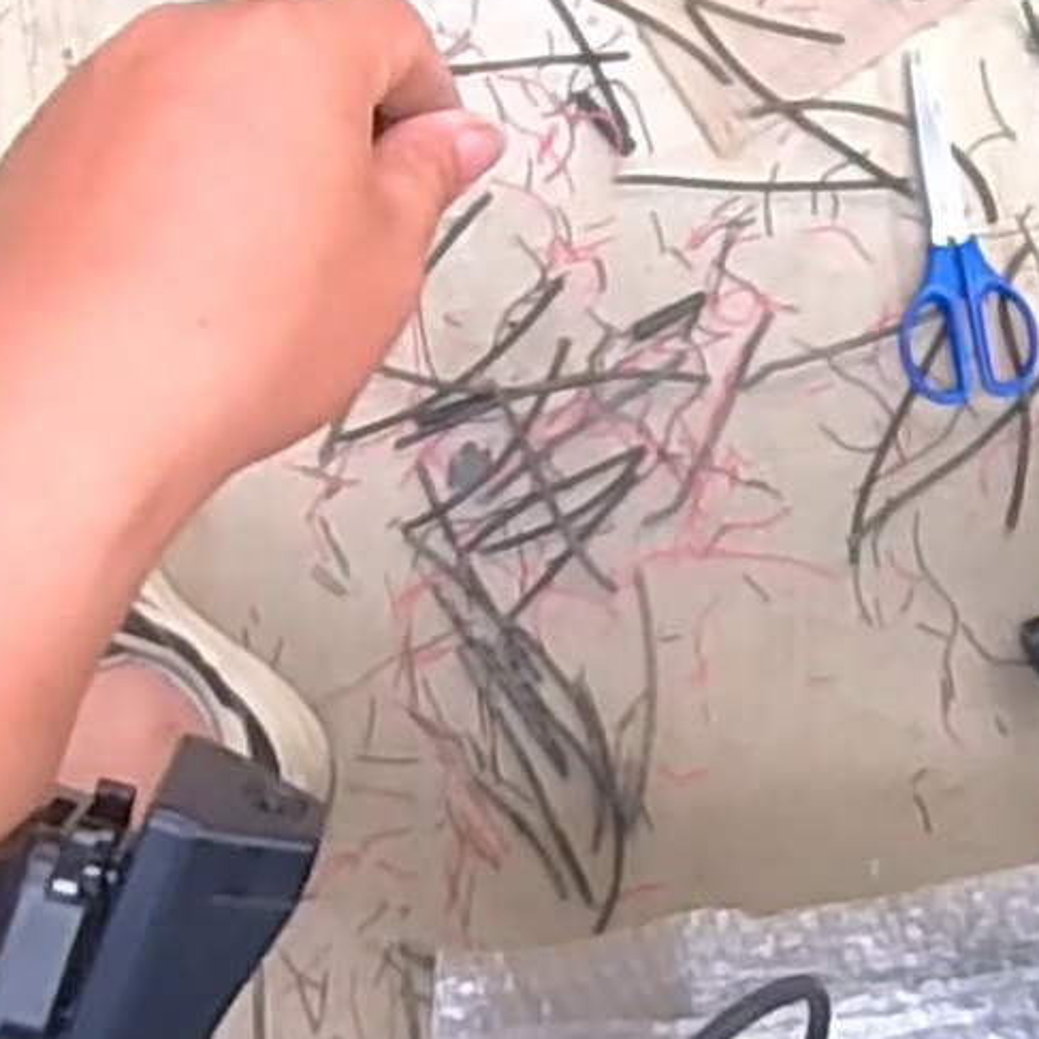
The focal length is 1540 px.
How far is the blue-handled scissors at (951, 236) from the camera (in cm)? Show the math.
Edge pixels: (922, 59), (922, 397)
True span parallel to the image plane ≈ 16.0 cm
Apparent span = 397 - 59 = 338 px
Depth = focal length * true span / apparent span = 1540 * 16.0 / 338 = 72.9 cm
